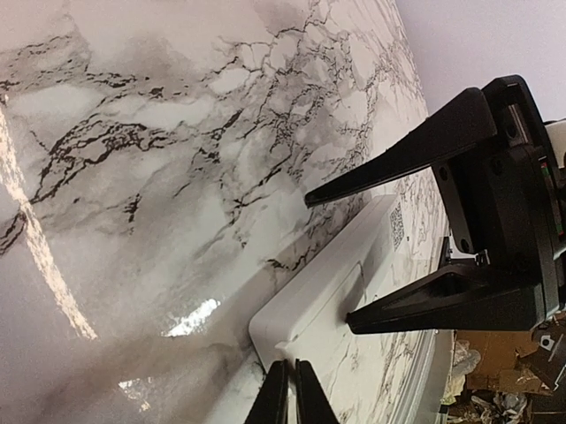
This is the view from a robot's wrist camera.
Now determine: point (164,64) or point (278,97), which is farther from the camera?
point (278,97)

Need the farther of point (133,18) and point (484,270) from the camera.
point (484,270)

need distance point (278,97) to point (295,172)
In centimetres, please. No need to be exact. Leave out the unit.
4

